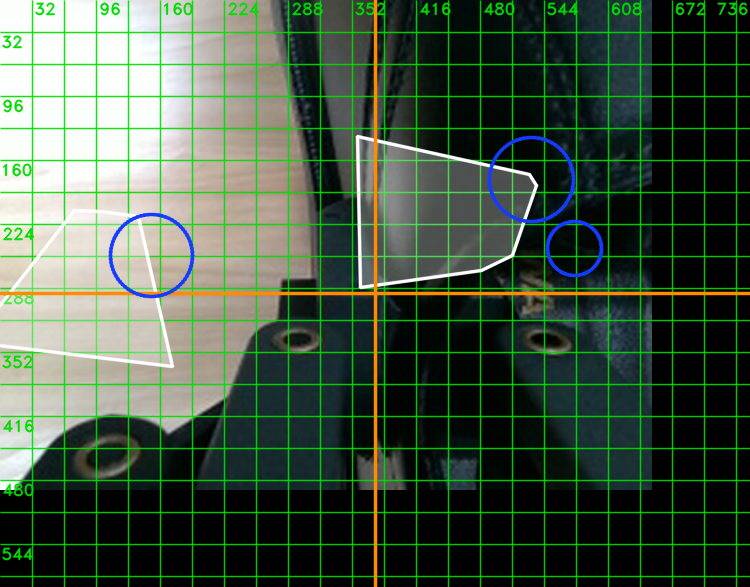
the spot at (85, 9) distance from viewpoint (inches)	12.4
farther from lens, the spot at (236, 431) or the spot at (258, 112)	spot at (258, 112)
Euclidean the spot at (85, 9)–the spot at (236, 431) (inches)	12.6
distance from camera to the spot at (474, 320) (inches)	3.3
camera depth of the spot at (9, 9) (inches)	12.1
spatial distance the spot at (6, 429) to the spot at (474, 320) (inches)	13.0
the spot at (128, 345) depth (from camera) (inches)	13.4
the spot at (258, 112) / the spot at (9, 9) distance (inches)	5.5
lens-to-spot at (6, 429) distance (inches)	12.9
